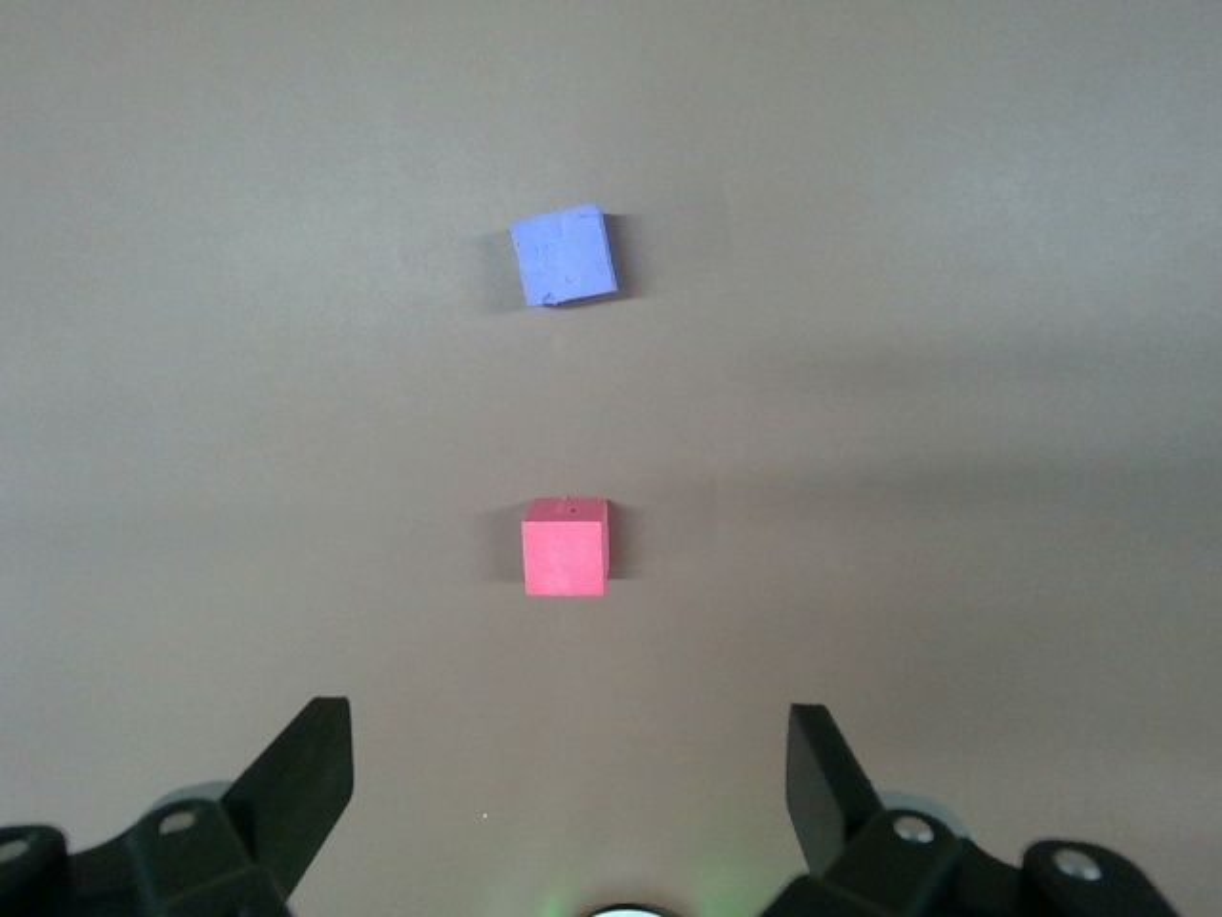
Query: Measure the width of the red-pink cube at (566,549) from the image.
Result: ~6 cm
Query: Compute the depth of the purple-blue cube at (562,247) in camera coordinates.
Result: ~50 cm
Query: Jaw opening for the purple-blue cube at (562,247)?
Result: ~6 cm
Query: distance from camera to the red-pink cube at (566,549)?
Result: ~55 cm
